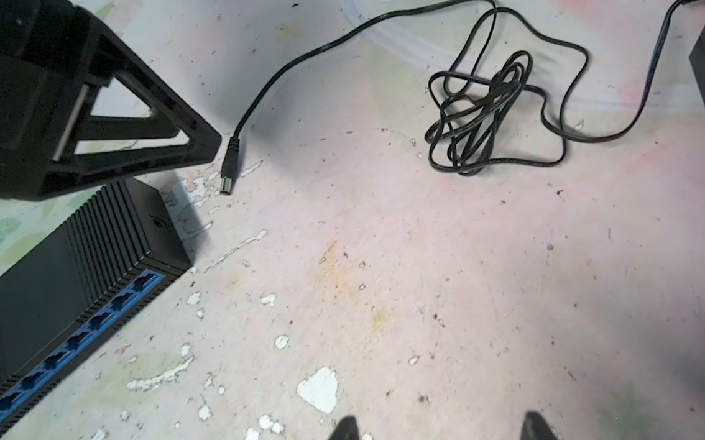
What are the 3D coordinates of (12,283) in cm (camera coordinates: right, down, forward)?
(-18.9, 3.2, 28.5)

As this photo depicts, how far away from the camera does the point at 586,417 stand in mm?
155

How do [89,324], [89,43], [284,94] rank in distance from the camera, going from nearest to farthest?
1. [89,43]
2. [89,324]
3. [284,94]

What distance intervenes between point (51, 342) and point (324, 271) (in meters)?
0.145

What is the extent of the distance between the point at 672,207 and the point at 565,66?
0.301ft

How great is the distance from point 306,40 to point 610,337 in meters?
0.259

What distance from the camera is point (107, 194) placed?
0.280 metres

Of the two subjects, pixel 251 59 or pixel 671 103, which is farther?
pixel 251 59

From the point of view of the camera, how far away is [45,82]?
0.162 meters

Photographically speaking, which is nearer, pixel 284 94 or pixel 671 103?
pixel 671 103

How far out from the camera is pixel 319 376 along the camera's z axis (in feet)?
0.693

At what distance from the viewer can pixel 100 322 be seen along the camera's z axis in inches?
10.50

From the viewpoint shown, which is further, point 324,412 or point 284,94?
point 284,94

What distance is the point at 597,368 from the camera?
0.521 feet

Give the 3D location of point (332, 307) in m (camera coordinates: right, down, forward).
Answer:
(-0.007, 0.041, 0.221)

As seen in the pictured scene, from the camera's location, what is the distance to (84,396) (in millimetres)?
268

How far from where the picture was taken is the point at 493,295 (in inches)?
7.37

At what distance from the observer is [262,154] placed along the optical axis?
0.920 ft

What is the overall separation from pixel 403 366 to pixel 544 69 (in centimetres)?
16.5

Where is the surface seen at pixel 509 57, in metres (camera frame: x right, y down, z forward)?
(0.091, -0.087, 0.225)

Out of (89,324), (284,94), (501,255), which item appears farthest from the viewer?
(284,94)

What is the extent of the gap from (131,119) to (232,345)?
0.403 ft

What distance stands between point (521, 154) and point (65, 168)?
0.637ft
